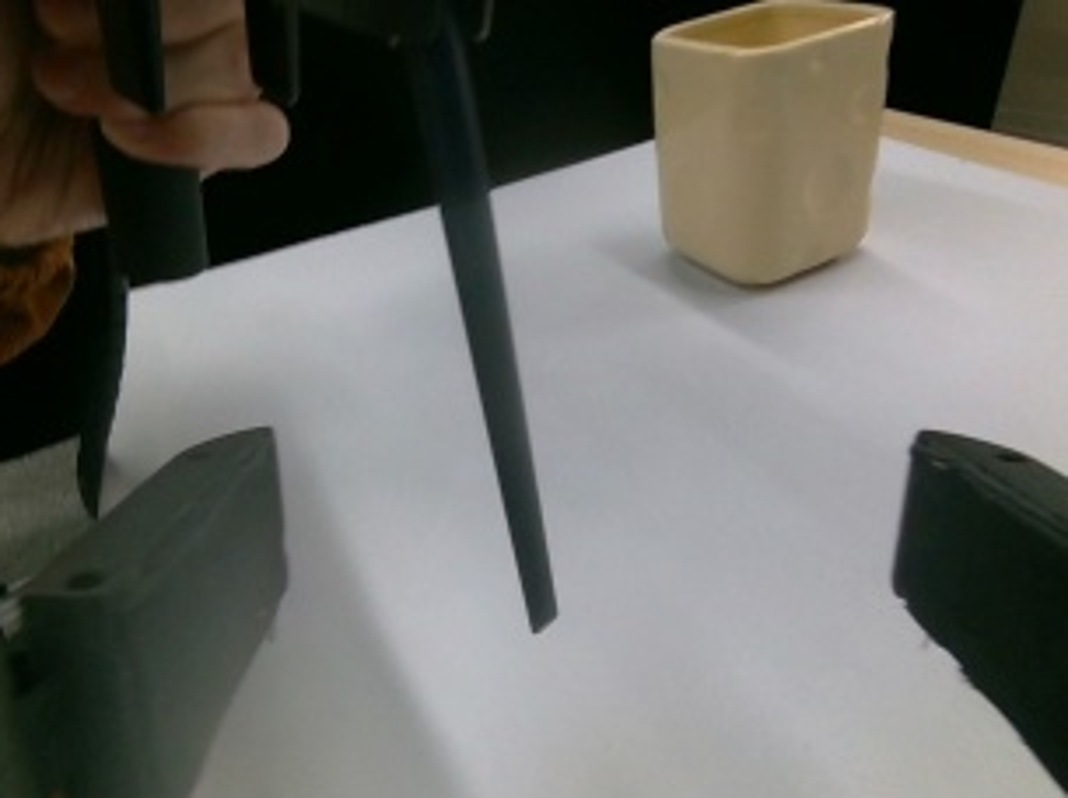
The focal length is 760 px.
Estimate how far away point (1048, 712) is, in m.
0.074
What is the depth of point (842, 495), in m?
0.251
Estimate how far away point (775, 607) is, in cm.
22.0
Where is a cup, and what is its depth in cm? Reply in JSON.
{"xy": [772, 68], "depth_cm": 30.3}
